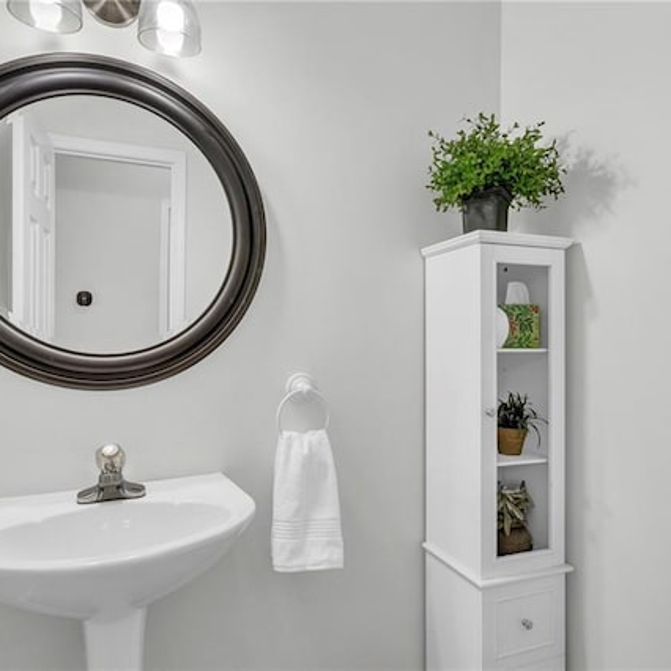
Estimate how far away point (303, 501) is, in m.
1.398
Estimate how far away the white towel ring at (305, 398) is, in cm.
150.7
